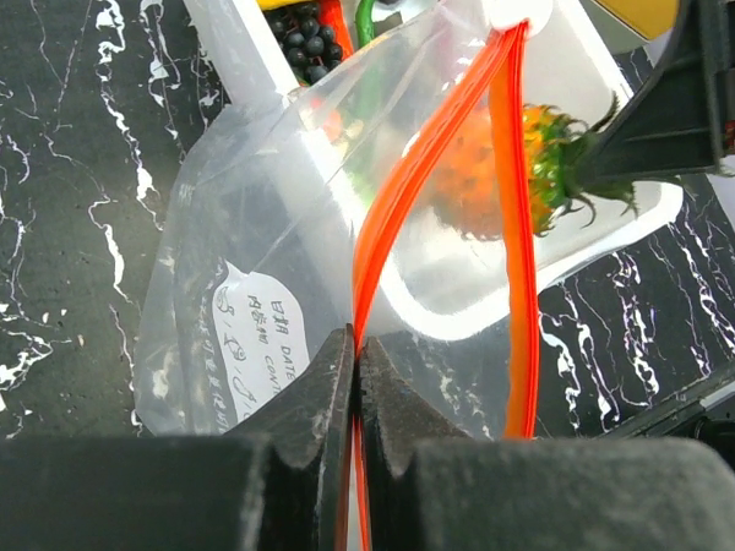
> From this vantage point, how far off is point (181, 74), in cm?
46.4
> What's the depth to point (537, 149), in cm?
34.6
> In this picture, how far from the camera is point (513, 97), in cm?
15.4
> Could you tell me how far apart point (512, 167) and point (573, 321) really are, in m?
0.441
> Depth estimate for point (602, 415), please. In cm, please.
53.7
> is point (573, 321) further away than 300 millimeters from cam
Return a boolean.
true
